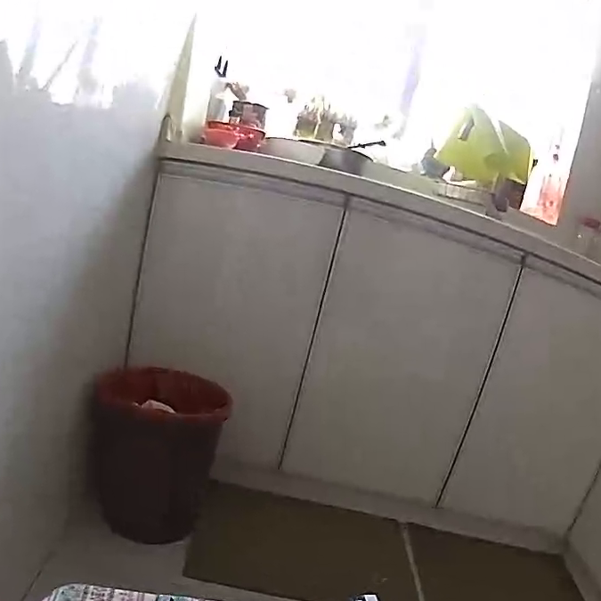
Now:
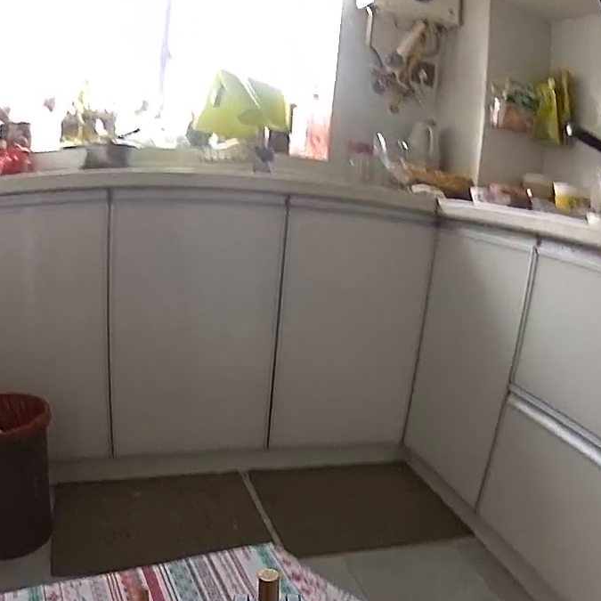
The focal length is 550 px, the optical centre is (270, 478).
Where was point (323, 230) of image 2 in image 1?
[550, 298]
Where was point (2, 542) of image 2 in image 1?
[140, 524]
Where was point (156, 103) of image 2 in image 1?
[397, 122]
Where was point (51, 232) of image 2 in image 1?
[275, 222]
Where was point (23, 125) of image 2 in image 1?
[259, 108]
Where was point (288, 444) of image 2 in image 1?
[456, 508]
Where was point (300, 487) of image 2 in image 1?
[455, 555]
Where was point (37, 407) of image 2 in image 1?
[219, 398]
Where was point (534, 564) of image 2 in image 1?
out of view
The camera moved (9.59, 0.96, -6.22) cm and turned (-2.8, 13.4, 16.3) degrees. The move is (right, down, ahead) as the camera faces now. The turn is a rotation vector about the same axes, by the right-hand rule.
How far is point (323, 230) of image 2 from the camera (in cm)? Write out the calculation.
In image 1: (550, 298)
Lens distortion: too large to triangulate
Depth by eye ≈ 117.6 cm
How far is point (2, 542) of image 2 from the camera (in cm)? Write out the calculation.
In image 1: (140, 524)
Lens distortion: too large to triangulate
Depth by eye ≈ 105.4 cm
